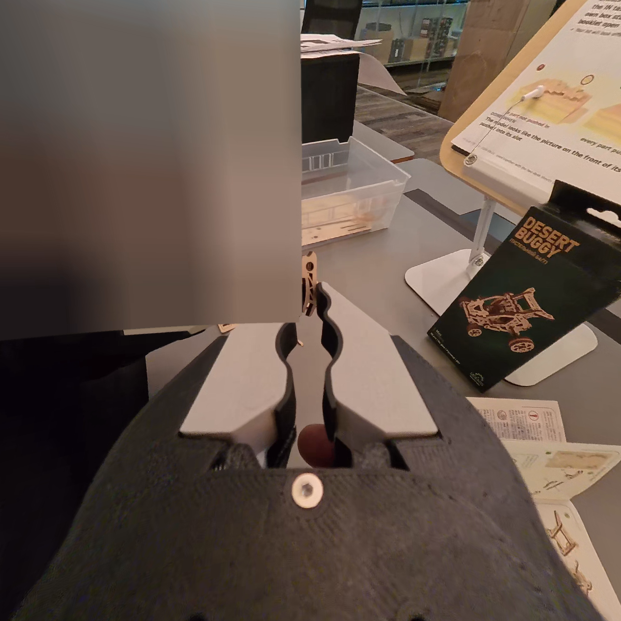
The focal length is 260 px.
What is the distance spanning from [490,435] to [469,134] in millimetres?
383

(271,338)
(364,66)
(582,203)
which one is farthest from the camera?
(364,66)

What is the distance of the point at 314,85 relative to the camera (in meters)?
0.540

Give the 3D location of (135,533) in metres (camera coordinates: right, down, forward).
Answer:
(-0.029, 0.037, 0.044)

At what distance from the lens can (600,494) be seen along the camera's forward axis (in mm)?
244

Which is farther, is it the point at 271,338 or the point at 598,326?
the point at 598,326

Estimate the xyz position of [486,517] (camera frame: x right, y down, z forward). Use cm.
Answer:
(3.3, 3.9, 4.9)

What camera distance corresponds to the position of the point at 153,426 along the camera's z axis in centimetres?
6.4

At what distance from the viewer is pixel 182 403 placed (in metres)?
0.070

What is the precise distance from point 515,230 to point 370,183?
354mm

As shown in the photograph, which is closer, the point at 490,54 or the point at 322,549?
the point at 322,549

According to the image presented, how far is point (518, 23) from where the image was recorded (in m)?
2.132

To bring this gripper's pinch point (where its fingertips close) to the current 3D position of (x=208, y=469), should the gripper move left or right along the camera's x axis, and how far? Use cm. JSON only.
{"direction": "left", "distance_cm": 2.2}

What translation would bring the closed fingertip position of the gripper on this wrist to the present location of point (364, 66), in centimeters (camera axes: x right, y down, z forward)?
(11.9, -52.1, 41.9)

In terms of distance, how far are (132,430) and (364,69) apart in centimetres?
79.2

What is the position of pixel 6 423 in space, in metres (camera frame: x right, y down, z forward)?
(-0.274, 0.101, 0.235)

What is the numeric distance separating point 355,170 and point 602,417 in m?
0.560

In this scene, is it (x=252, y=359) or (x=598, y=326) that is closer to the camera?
(x=252, y=359)

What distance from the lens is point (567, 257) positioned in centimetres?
21.2

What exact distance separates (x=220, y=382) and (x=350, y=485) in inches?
1.75

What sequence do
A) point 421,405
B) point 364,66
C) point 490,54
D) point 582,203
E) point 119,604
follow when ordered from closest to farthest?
point 119,604
point 421,405
point 582,203
point 364,66
point 490,54

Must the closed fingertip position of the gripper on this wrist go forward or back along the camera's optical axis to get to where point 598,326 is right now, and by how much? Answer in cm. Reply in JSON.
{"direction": "forward", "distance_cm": 21.2}

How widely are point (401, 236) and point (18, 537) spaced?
1.932 ft

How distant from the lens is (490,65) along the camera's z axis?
7.818ft

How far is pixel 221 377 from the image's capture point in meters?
0.078

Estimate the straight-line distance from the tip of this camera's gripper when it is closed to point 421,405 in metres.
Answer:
0.096

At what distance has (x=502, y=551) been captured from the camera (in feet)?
0.139
